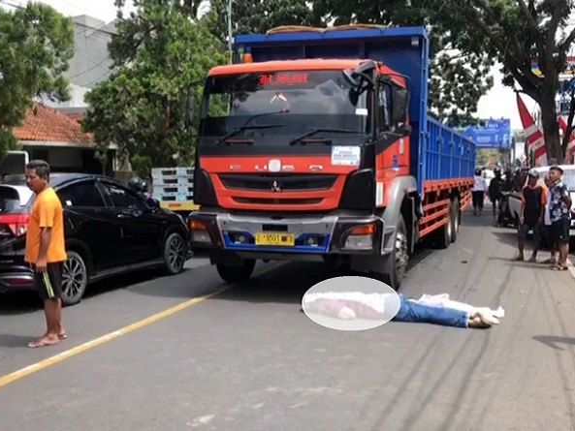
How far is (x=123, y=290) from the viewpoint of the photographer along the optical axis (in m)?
8.91

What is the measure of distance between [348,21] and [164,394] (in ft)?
58.3

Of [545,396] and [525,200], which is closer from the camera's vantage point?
[545,396]

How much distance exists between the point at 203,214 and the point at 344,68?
93.4 inches

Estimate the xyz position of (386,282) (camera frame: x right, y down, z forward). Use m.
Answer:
(1.22, 0.83, 8.35)

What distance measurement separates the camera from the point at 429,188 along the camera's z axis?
10.6 m

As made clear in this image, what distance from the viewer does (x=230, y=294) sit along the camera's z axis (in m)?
8.52

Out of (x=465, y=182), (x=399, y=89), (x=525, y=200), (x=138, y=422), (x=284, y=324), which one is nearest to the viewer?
(x=138, y=422)

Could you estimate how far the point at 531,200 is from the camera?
38.8 feet

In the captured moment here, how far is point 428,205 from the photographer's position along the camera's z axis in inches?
429

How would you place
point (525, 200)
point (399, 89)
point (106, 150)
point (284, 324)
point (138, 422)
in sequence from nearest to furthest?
point (138, 422) → point (284, 324) → point (399, 89) → point (525, 200) → point (106, 150)

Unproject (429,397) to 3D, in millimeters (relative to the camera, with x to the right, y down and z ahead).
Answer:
(1006, 1296, 4811)

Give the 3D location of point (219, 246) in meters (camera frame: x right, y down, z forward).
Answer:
(-0.80, 0.37, 7.92)

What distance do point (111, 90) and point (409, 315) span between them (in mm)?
13329

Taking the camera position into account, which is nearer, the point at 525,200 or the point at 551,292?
the point at 551,292

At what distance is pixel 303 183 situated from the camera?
7536 mm

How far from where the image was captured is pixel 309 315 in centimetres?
726

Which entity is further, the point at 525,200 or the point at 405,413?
the point at 525,200

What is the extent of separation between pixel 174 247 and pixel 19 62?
4.05 m

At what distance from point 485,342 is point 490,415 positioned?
195 cm

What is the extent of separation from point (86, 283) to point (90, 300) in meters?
0.25

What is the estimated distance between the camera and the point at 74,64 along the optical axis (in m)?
30.1

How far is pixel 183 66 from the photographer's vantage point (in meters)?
17.9
